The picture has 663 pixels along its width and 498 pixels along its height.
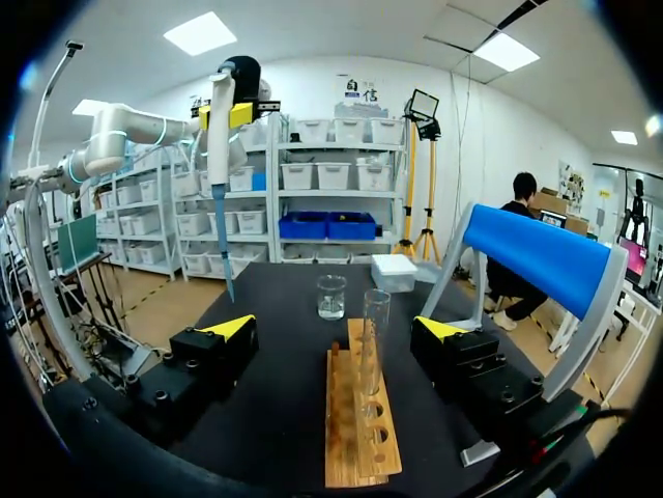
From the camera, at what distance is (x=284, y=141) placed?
6.460ft

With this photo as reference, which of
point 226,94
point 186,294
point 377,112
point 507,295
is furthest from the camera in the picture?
point 377,112

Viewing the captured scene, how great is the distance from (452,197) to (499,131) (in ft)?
4.343

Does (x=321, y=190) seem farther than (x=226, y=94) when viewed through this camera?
Yes

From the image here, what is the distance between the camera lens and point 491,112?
2001 mm

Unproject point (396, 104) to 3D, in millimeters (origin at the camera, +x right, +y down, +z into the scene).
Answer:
(681, -1569, 2047)

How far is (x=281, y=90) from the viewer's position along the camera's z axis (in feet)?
6.594

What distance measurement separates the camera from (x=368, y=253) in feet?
7.775

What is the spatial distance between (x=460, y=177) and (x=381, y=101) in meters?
1.287

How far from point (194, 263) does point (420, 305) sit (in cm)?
229.5

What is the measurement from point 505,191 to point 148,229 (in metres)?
4.834

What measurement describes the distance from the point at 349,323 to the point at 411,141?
1732mm

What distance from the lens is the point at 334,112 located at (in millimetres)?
2092

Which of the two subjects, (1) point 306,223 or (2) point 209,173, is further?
(1) point 306,223

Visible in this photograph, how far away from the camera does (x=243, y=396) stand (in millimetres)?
247

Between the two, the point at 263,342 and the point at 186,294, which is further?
the point at 186,294

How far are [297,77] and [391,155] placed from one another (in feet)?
4.670

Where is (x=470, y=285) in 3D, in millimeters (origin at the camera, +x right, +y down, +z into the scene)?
(1555, 489, 2147)

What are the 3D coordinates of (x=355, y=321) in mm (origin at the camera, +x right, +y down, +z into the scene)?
(30, 118, 319)

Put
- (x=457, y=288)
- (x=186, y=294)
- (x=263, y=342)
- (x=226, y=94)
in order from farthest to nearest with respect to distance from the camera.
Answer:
(x=186, y=294)
(x=457, y=288)
(x=263, y=342)
(x=226, y=94)

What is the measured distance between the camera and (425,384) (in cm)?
27.2

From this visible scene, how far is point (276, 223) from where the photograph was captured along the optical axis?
1919 mm

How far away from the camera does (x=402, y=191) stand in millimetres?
1841
